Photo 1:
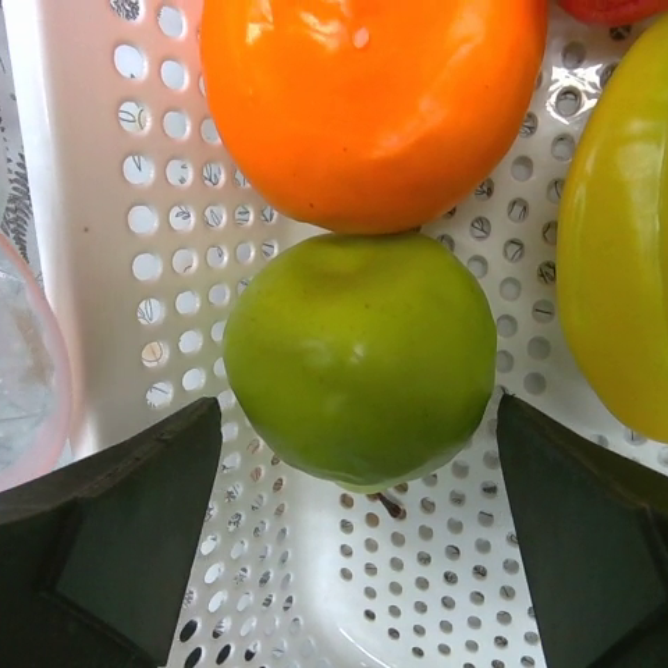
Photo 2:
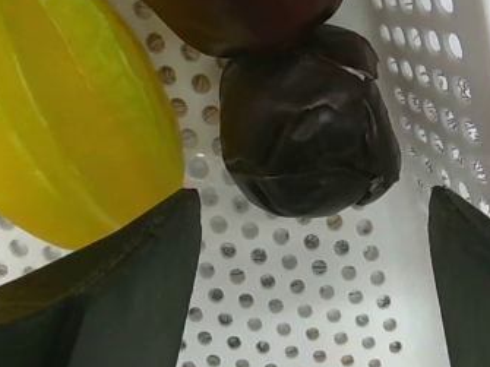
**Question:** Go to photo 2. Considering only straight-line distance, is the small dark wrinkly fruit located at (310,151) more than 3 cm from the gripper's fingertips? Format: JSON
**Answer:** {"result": false}

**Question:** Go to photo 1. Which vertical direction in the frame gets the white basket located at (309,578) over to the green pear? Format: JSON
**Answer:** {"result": "up"}

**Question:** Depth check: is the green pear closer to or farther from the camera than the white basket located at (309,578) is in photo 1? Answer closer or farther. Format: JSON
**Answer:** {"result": "closer"}

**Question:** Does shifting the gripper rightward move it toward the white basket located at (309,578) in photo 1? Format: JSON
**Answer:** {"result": false}

